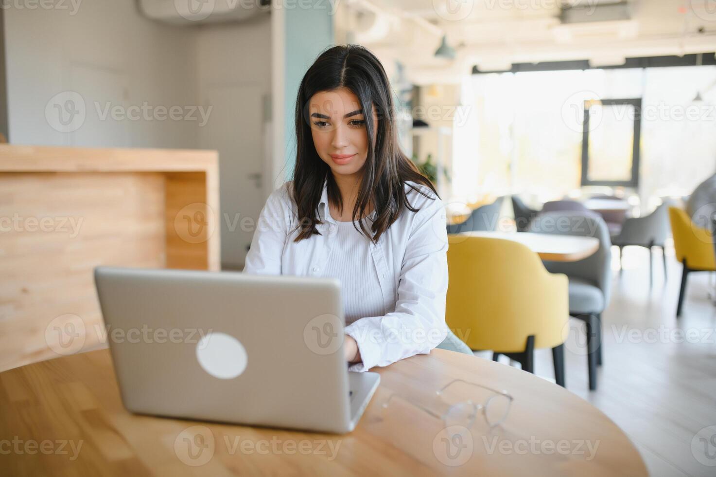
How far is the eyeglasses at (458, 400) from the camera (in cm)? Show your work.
Edges: (392, 393), (502, 423)
Physical size ≈ 19.4 cm
Apparent size = √((502 − 392)² + (423 − 393)²) = 114 px
Focal length ≈ 580 px
Depth = focal length × physical size ÷ apparent size = 580 × 19.4 ÷ 114 = 98.7 cm
